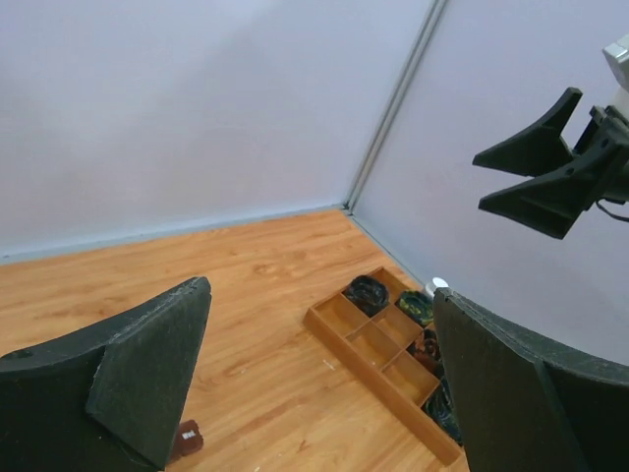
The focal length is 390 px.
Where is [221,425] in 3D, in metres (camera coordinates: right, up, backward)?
(-0.143, -0.268, -0.550)

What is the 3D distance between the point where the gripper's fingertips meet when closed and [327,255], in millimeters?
805

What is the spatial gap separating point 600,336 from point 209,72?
3.068 feet

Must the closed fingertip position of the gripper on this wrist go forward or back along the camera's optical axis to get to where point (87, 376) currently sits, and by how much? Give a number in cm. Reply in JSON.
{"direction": "back", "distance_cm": 7.7}

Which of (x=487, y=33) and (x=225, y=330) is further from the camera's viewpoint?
(x=487, y=33)

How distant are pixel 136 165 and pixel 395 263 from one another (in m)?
0.66

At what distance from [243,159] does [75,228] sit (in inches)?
14.12

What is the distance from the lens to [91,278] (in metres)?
0.67

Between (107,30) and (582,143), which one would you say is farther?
(107,30)

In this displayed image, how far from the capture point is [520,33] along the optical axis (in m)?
0.80

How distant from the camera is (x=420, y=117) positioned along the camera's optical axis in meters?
1.00

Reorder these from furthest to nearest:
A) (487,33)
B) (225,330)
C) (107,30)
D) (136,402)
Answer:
(487,33)
(225,330)
(107,30)
(136,402)

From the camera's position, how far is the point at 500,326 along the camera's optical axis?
9.7 centimetres

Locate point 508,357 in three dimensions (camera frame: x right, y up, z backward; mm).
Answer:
(42, -26, -85)

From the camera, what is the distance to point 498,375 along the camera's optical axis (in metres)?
0.09

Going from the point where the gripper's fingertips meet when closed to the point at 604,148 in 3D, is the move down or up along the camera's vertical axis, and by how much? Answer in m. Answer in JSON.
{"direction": "up", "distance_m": 0.091}

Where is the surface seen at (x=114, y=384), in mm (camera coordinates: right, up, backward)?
(-45, -31, -82)

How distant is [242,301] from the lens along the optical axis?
745mm

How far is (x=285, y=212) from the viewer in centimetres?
104.7

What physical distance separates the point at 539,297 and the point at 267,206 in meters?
0.69

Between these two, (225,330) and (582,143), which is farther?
(225,330)

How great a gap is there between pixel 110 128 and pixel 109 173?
0.09 meters

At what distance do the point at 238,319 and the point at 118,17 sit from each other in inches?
20.26

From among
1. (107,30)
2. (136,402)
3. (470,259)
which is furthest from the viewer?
(470,259)

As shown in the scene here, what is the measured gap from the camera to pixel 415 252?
1.09 metres

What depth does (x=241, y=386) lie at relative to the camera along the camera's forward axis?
23.90 inches

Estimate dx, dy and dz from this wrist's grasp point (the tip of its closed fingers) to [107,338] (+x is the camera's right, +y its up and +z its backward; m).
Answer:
(-0.046, -0.003, 0.066)
